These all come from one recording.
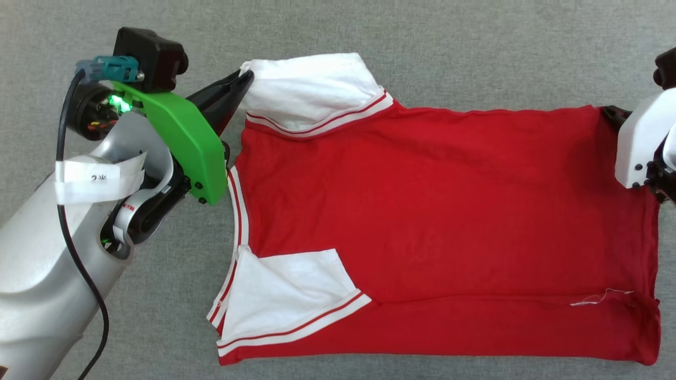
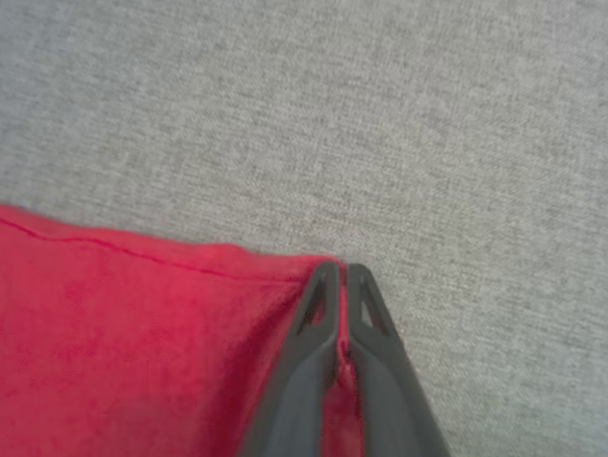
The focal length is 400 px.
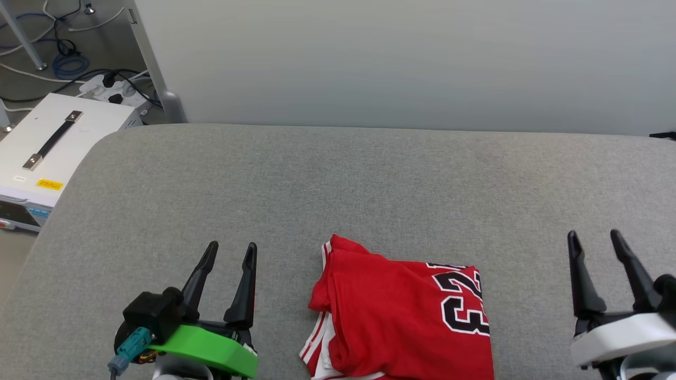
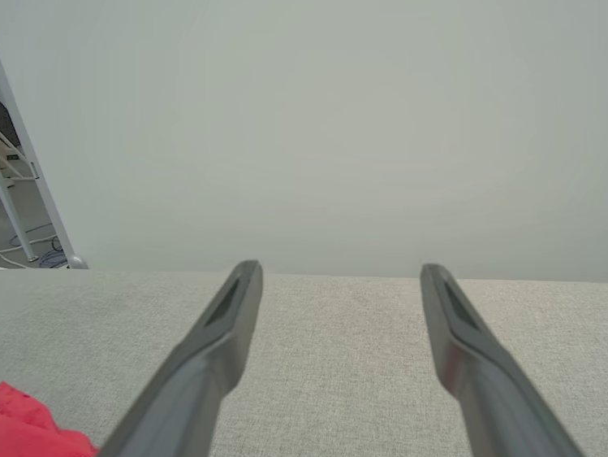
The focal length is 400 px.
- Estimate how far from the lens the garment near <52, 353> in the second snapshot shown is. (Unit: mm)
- 93 millimeters
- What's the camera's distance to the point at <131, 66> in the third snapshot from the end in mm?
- 112 millimeters
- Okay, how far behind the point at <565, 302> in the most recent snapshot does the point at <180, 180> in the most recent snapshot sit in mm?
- 337 millimeters
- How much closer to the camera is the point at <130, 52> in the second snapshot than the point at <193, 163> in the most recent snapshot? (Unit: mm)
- 608 millimeters
